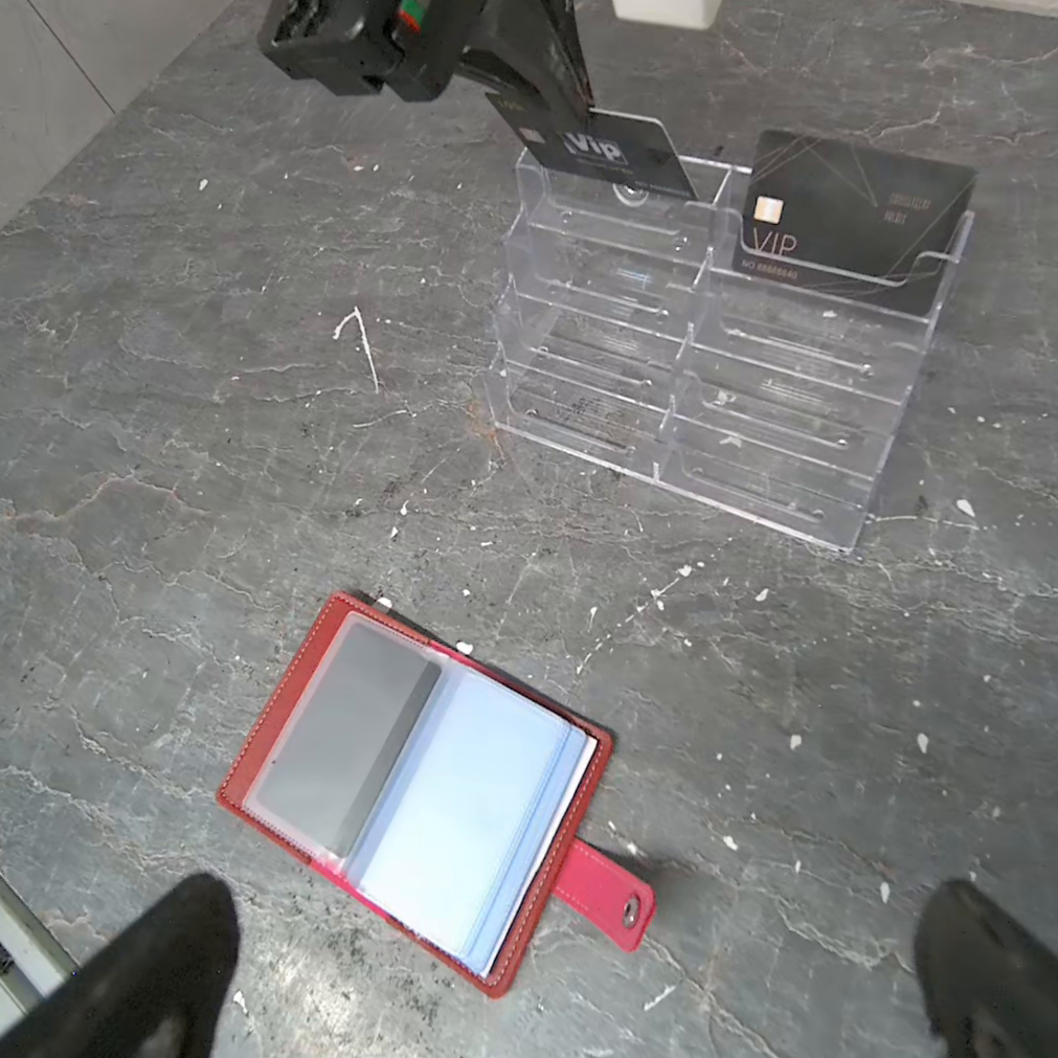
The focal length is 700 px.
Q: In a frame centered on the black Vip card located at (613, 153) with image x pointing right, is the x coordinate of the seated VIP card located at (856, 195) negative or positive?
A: positive
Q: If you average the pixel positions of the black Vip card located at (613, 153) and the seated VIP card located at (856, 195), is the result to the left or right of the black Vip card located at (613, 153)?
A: right
